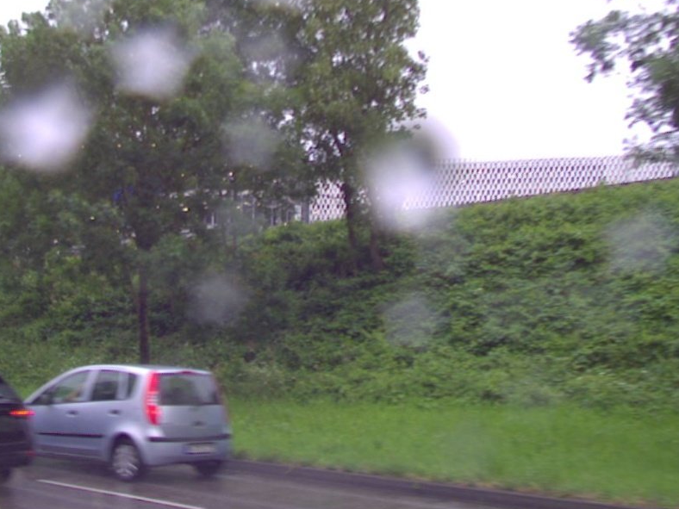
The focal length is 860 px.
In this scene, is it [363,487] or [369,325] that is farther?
[369,325]

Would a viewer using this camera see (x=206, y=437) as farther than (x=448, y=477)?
No

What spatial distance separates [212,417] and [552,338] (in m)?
12.2

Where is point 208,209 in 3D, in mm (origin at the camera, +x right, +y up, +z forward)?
(-2889, 964, 18875)

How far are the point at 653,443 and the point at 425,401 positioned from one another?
562 centimetres

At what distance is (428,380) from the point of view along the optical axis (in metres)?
18.9

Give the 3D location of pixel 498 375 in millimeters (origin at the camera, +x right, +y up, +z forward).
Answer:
(3083, -2345, 17664)

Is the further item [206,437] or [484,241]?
[484,241]

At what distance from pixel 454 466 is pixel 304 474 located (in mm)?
1984

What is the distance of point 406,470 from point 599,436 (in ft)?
13.2

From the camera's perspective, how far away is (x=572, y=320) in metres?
21.2

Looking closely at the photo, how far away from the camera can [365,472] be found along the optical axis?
11.5 metres

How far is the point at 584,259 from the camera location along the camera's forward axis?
77.4 ft

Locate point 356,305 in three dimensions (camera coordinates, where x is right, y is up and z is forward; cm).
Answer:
(43, -147, 2585)

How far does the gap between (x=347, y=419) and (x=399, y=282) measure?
10.1m

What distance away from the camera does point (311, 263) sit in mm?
28852

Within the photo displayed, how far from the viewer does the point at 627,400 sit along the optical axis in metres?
16.4

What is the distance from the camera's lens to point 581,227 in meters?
24.9

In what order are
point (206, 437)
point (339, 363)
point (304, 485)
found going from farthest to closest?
point (339, 363)
point (304, 485)
point (206, 437)

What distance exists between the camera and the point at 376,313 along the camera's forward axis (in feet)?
81.8

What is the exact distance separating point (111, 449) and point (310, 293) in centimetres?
1748

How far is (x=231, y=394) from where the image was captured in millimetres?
11115

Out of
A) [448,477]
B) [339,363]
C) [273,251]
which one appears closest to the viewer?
[448,477]
